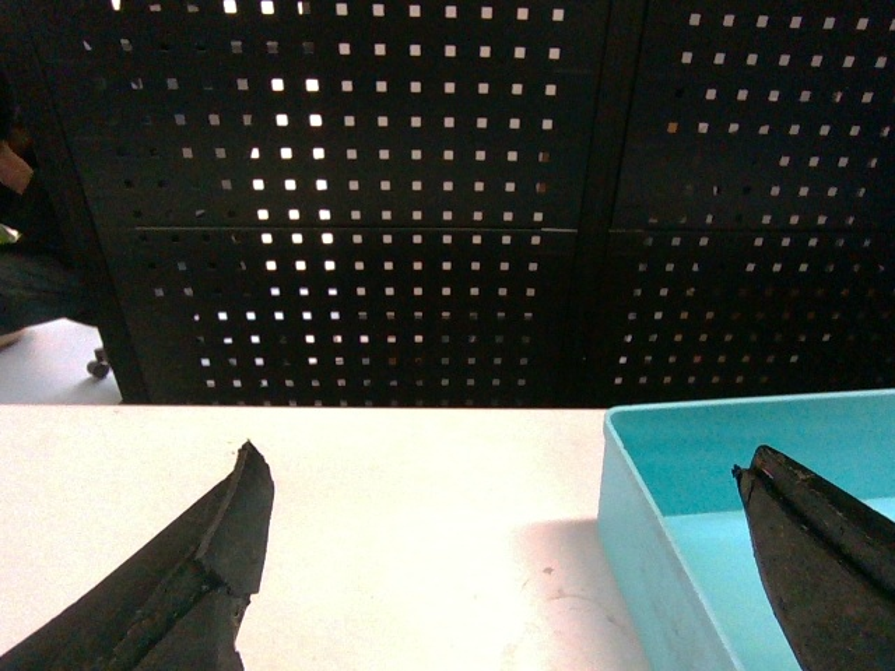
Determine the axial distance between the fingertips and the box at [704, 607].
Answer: 73 millimeters.
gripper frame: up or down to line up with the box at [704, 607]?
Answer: Down.
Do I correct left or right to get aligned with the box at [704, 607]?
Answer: Right.
